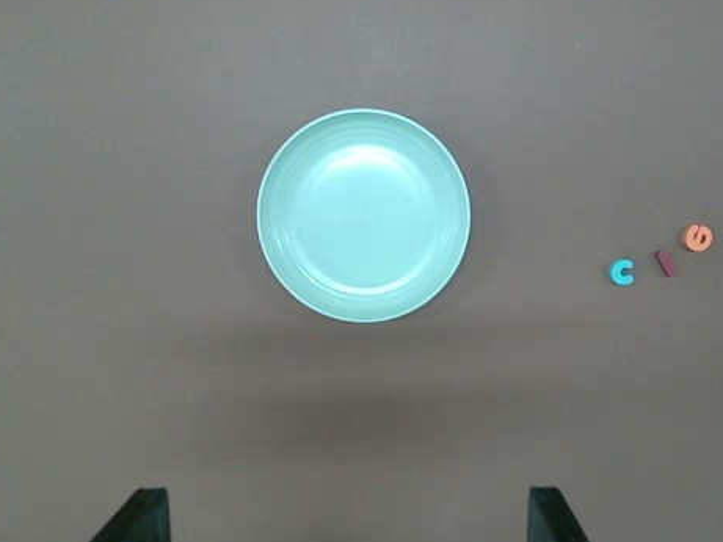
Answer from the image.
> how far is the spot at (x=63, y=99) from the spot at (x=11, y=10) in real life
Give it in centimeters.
around 9.1 cm
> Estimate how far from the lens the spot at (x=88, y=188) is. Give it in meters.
around 0.597 m
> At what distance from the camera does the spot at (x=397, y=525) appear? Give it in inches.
around 25.1 in
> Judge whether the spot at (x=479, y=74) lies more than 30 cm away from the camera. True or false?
true
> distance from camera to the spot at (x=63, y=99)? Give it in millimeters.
around 585 mm
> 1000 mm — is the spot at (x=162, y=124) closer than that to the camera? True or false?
true
